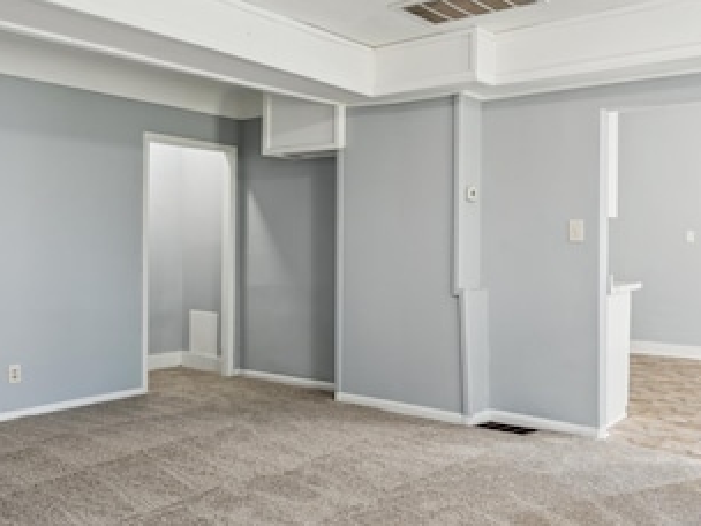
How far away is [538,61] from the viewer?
4.46m

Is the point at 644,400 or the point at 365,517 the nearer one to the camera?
the point at 365,517

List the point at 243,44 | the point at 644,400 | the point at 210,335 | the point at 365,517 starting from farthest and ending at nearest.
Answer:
1. the point at 210,335
2. the point at 644,400
3. the point at 243,44
4. the point at 365,517

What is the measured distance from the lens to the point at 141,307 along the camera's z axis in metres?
5.85

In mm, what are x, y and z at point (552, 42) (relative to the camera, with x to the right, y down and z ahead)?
(1204, -1312, 4394)

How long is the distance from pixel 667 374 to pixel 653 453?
8.97 feet

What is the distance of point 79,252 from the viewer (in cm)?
543

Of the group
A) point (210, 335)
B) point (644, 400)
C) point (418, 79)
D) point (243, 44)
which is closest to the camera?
point (243, 44)

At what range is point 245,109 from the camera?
6492 mm

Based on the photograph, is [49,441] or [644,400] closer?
[49,441]

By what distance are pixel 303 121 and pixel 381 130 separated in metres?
0.70

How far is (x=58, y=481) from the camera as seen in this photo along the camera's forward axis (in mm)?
3775

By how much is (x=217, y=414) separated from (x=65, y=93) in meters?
2.49

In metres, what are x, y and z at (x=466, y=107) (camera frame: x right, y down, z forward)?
(0.78, -1.04, 4.94)

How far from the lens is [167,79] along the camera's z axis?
5.86 metres

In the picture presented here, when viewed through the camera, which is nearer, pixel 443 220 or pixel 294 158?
pixel 443 220

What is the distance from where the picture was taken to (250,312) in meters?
6.63

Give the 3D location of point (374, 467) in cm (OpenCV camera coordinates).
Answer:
(13, 109, 401)

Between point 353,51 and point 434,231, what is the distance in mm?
1306

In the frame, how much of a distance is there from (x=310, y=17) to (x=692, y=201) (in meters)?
5.21

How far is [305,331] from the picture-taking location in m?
6.26

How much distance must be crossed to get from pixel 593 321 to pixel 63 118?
385 cm

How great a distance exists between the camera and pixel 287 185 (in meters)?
6.34
